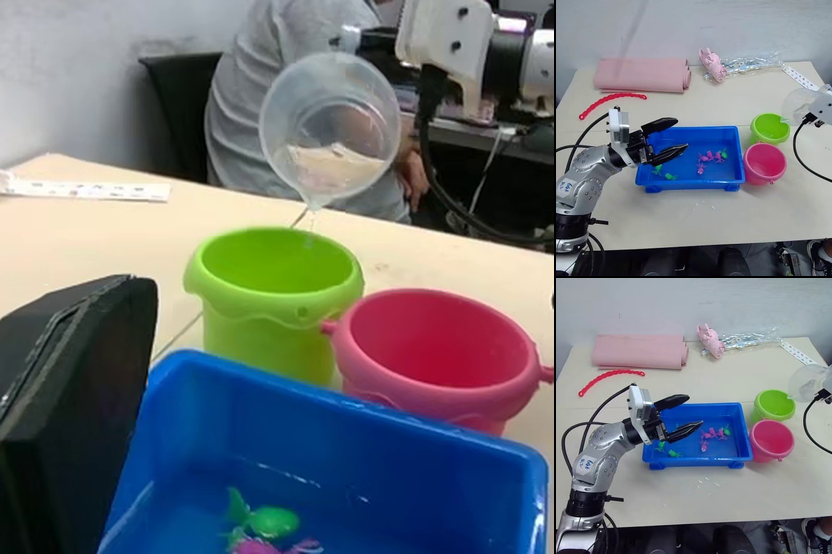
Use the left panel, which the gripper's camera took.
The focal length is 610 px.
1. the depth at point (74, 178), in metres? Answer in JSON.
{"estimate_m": 0.743}
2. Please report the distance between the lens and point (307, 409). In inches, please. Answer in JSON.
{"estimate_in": 11.3}
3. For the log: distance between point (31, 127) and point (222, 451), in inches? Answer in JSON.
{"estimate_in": 24.9}
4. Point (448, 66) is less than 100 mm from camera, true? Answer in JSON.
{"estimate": false}
